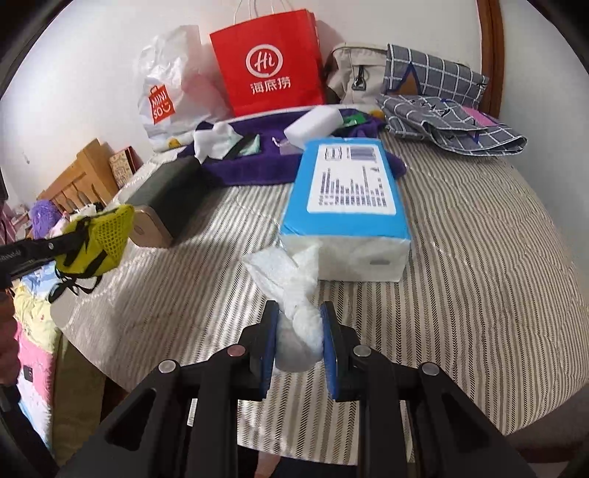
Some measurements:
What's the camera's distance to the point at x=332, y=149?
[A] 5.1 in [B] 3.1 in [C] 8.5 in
[C] 8.5 in
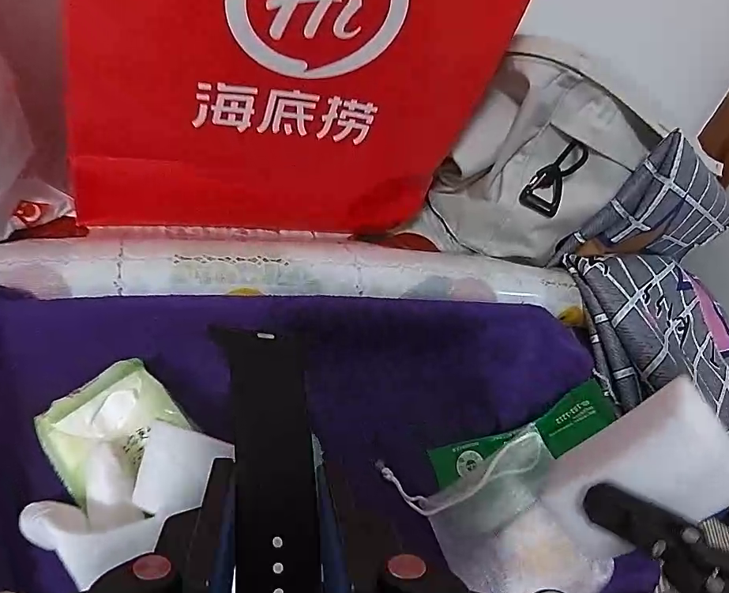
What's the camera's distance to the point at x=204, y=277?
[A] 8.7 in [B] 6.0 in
[A] 8.7 in
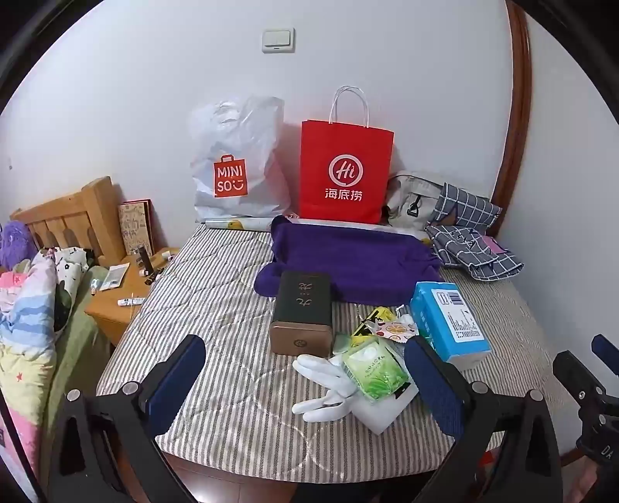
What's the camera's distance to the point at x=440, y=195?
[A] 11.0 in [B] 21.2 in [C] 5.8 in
[B] 21.2 in
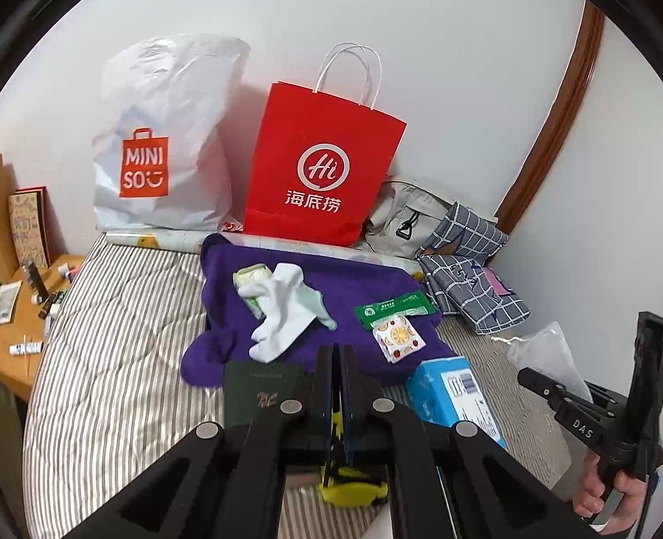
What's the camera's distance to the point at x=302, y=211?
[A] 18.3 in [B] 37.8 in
[A] 18.3 in
